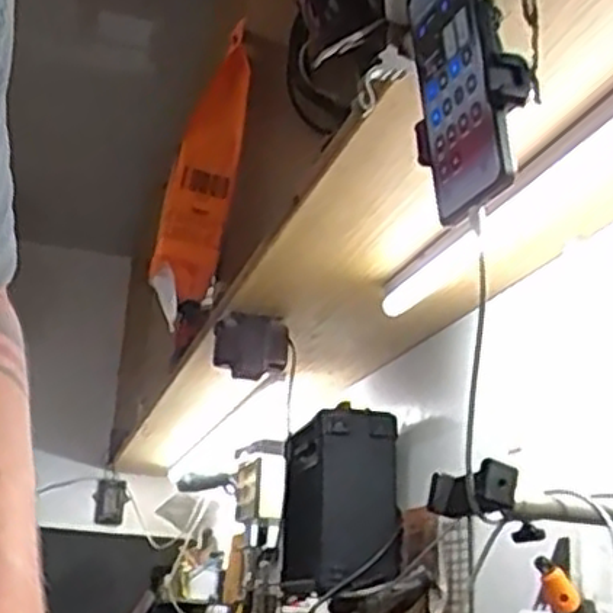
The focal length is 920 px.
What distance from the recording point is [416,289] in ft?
3.639

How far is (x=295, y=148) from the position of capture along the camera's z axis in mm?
1441

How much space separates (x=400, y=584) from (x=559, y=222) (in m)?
0.496

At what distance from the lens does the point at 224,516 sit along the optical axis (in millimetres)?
2476

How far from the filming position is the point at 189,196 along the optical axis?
1.300 metres

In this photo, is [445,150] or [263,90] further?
[263,90]

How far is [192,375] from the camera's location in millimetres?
1689

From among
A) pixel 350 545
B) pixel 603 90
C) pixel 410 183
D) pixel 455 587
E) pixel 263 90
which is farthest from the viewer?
pixel 263 90

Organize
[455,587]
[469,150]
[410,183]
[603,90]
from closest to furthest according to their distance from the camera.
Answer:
[469,150] < [603,90] < [410,183] < [455,587]

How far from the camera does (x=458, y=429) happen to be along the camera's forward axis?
1227 mm

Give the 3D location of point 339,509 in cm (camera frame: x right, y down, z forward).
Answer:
(4.6, 28.6, 128.1)

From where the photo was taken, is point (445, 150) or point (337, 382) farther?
point (337, 382)

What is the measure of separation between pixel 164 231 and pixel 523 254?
0.495 m

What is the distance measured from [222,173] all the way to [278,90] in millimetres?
236

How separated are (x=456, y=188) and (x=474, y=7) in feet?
0.350

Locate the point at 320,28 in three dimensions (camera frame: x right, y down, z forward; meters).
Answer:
(0.020, -0.410, 1.383)

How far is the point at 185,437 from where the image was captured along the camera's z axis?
77.81 inches

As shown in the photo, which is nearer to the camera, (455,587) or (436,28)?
(436,28)

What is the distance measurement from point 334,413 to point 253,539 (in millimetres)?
808

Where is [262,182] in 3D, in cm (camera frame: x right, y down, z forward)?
(-7.1, -19.7, 146.8)

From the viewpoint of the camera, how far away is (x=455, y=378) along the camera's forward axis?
4.236ft

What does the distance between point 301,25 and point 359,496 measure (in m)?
0.742

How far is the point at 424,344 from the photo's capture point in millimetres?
1418
